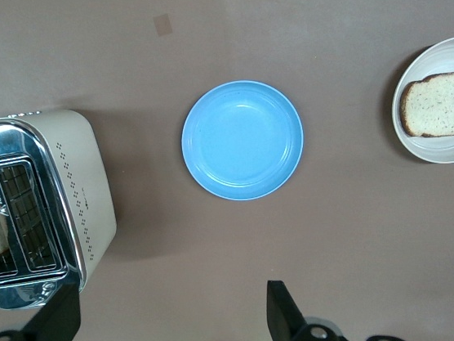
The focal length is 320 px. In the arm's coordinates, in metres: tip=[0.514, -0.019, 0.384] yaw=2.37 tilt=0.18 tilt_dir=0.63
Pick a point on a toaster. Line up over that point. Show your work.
Toaster: at (87, 190)
Spot straight below the gripper: (195, 145)
Gap right in the picture ≈ -0.153 m
Gap up in the picture ≈ -0.043 m
Picture right, in the arm's axes = (cos(yaw), sin(yaw)) = (cos(2.37), sin(2.37)) = (-0.717, 0.697)
Picture up, in the arm's axes = (-sin(yaw), cos(yaw)) = (-0.697, -0.717)
Move = gap right · picture right + gap up · picture up = -0.153 · (-0.717, 0.697) + (-0.043) · (-0.697, -0.717) = (0.140, -0.076) m
Goal = tip + move = (0.514, -0.019) + (0.140, -0.076) = (0.654, -0.095) m
Length of the move = √(0.140² + (-0.076)²) = 0.159 m
Already lined up (within 0.02 m)? 0.159 ≥ 0.02, so no
